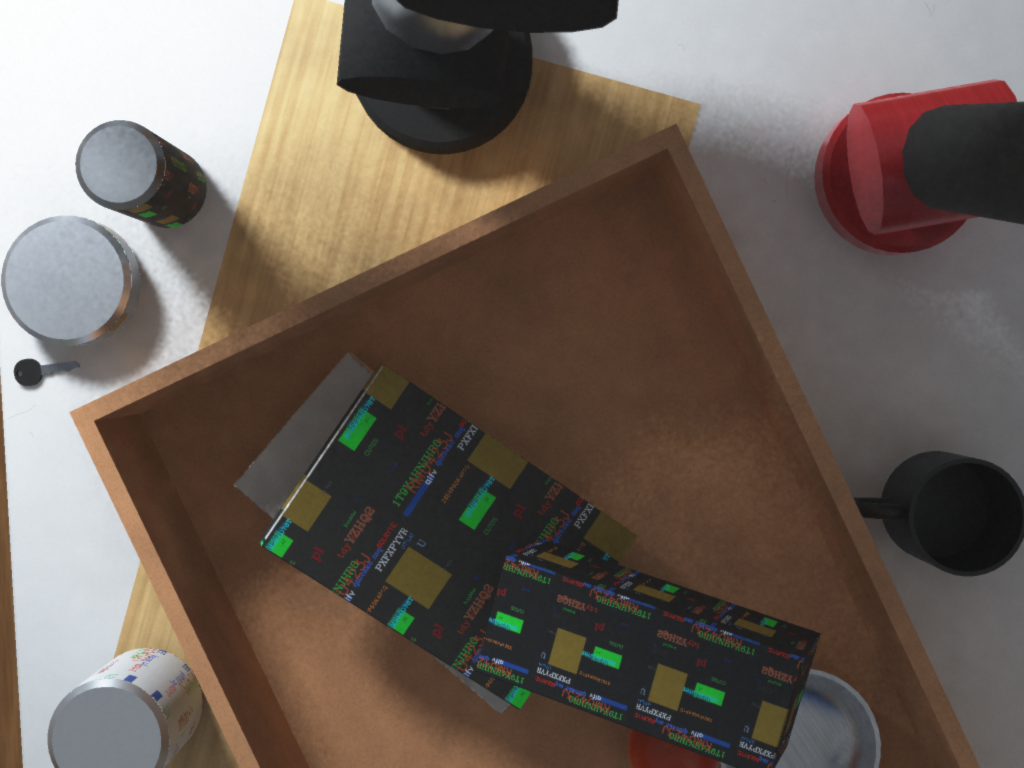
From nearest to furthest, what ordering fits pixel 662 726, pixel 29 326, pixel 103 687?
pixel 662 726, pixel 103 687, pixel 29 326

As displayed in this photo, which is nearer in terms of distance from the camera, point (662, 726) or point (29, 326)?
point (662, 726)

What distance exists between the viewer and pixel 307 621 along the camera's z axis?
3.461ft

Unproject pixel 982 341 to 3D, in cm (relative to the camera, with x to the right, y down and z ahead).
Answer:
(31.6, -2.9, 105.5)

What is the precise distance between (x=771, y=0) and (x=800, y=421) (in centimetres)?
30.2

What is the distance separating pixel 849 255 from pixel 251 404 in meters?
0.413

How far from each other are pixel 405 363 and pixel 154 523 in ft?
0.654

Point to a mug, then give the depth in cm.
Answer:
(951,512), 105.3 cm

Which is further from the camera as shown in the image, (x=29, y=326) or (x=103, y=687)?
(x=29, y=326)

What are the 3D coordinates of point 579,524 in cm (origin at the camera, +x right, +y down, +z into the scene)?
(4.3, 8.9, 99.2)

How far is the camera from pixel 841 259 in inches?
41.51

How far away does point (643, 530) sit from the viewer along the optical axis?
1054mm

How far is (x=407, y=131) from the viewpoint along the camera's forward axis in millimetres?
1018

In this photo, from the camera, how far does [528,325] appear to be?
41.40 inches

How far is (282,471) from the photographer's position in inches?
40.11

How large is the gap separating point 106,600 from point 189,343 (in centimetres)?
18.2

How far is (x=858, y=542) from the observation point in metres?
0.937

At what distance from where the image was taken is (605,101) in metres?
1.052
